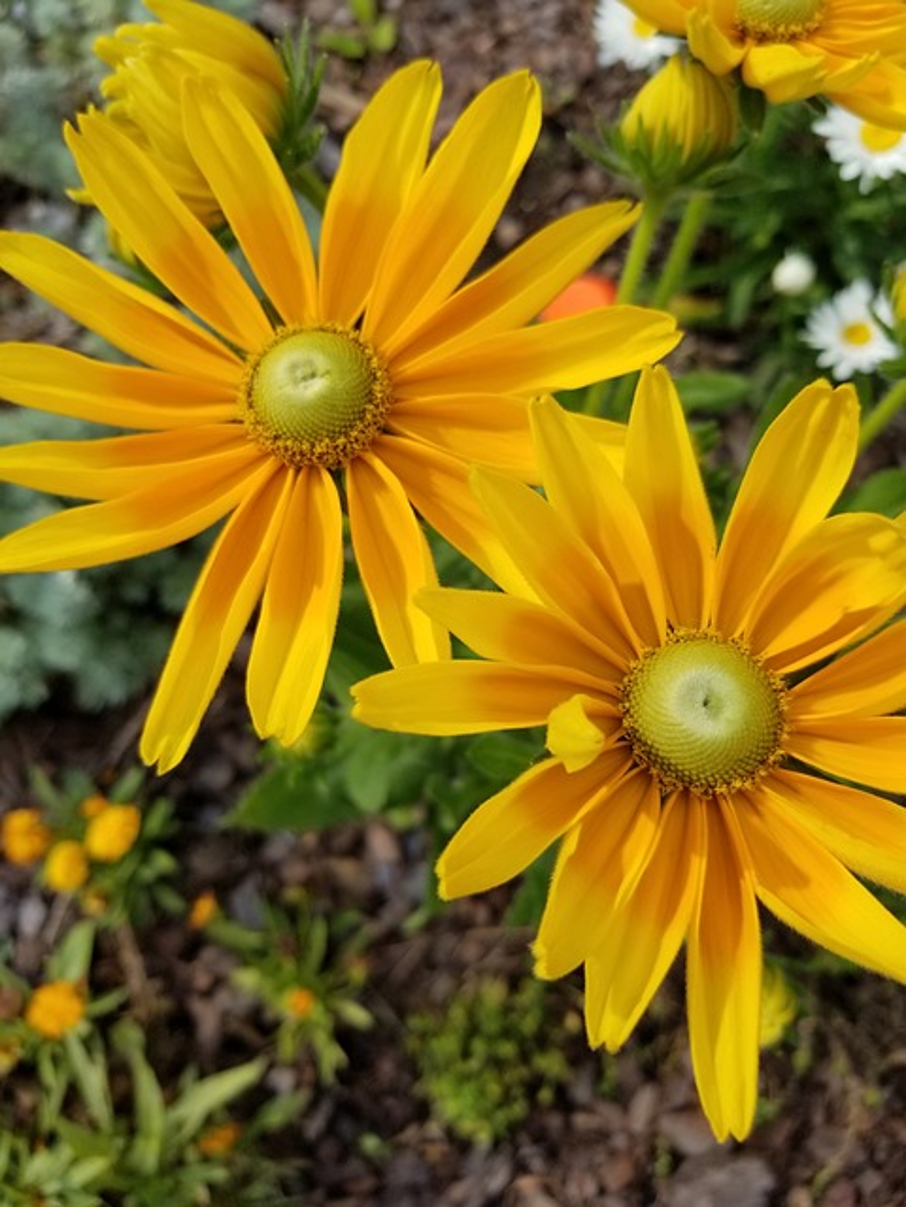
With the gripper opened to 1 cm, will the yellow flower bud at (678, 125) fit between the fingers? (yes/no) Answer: No
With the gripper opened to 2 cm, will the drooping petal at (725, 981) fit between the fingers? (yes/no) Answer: Yes
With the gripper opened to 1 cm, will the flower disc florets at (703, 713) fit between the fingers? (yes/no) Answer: No
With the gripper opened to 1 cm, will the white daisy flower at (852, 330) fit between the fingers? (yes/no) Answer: No
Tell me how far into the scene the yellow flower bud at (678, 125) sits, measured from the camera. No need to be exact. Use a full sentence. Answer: Measured from the camera, the yellow flower bud at (678, 125) is 28 cm away.
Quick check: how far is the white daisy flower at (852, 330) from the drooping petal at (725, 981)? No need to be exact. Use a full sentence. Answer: A string stretched from the white daisy flower at (852, 330) to the drooping petal at (725, 981) would measure 22 cm.
